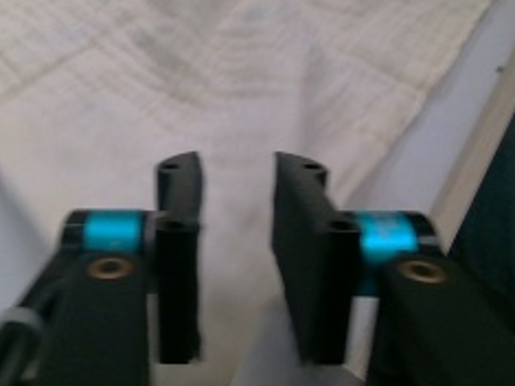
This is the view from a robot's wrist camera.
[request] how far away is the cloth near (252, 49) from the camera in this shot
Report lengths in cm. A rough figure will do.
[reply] 20
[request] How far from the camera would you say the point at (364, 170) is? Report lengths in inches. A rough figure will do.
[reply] 7
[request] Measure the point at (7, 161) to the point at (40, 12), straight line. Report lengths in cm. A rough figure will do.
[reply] 9
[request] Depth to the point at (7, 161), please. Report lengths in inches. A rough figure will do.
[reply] 6
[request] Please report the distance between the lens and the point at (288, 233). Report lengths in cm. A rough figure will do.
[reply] 9
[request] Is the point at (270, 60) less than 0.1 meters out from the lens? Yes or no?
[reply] No.
